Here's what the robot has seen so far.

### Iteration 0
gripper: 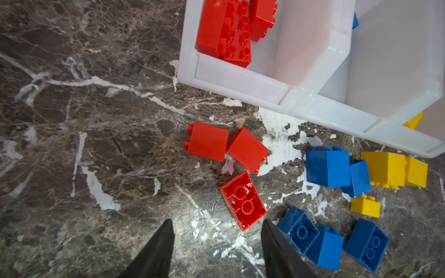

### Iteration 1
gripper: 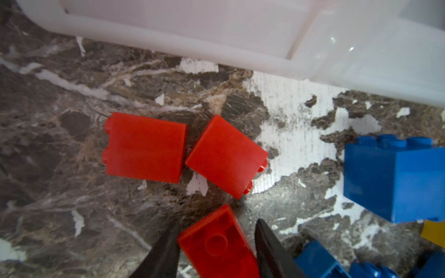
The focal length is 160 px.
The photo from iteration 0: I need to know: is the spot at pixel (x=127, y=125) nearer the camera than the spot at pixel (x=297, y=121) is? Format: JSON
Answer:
{"answer": true}
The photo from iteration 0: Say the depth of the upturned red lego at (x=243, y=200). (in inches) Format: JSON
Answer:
{"answer_in": 6.4}
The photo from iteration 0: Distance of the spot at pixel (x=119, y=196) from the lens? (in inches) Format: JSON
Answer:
{"answer_in": 6.0}
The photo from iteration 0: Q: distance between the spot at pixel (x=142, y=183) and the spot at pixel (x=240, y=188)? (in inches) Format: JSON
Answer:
{"answer_in": 3.9}
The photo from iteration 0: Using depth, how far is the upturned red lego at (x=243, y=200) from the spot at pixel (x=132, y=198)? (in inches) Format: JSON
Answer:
{"answer_in": 4.4}
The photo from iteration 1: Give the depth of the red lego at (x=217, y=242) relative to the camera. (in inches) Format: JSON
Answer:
{"answer_in": 3.4}
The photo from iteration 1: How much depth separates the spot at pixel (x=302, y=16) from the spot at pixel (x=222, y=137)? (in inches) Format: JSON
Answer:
{"answer_in": 1.2}
